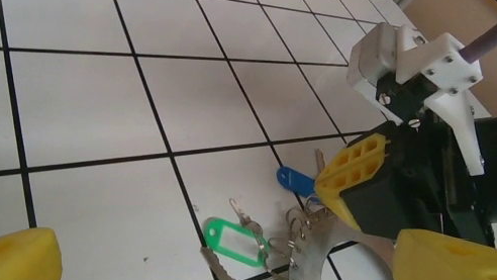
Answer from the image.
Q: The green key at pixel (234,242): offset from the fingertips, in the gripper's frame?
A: Right by 0.3 inches, then down by 5.3 inches, then forward by 5.3 inches
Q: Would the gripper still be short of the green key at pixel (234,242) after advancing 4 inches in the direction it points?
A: Yep
